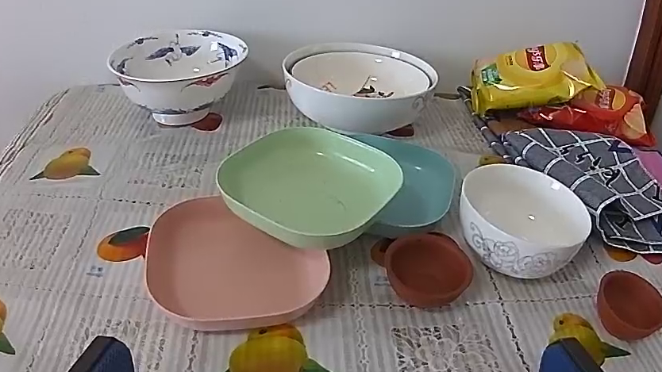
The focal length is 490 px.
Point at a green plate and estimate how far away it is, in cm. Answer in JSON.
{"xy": [310, 187], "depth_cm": 44.2}
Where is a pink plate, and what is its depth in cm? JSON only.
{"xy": [235, 270], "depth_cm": 39.2}
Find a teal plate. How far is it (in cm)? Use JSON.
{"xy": [421, 183], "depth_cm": 50.9}
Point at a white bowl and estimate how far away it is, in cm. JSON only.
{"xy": [525, 219], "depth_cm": 44.5}
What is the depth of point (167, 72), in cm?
64.3
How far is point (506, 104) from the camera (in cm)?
62.8
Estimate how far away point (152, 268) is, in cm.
36.4
